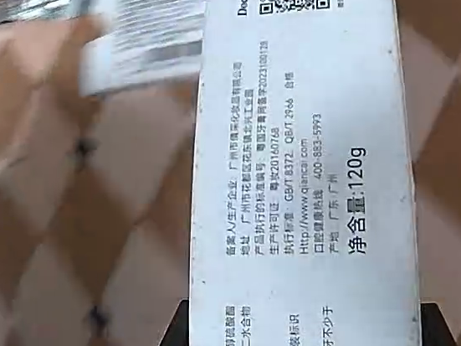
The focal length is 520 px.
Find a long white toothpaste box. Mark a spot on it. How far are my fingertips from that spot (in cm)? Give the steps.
Where the fingertips would meet: at (312, 325), depth: about 12.9 cm
Long white toothpaste box: at (304, 117), depth: about 11.2 cm
Ahead = object depth - fingertip depth = 11.2 - 12.9 = -1.7 cm
Right of the fingertips: about -0.2 cm
Down from the fingertips: about -5.1 cm
Total distance = sqrt(ahead^2 + right^2 + down^2) = sqrt((-1.7)^2 + (-0.2)^2 + (-5.1)^2) = 5.4 cm
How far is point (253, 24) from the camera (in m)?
0.120
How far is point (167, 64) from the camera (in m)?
0.232
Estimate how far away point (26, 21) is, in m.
0.255
